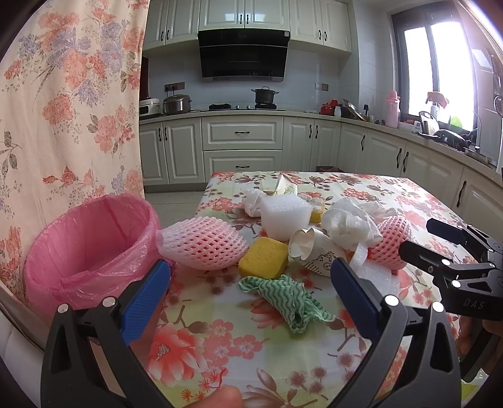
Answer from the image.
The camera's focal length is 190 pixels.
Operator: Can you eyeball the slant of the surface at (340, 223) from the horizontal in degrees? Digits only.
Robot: 57
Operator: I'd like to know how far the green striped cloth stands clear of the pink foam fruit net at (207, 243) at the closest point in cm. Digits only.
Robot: 3
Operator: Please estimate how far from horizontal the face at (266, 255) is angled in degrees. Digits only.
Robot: 4
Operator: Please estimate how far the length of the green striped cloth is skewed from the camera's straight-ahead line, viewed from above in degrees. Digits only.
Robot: 47
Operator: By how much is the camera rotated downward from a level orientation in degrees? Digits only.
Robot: 28
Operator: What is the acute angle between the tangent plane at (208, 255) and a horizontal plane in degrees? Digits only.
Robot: 76
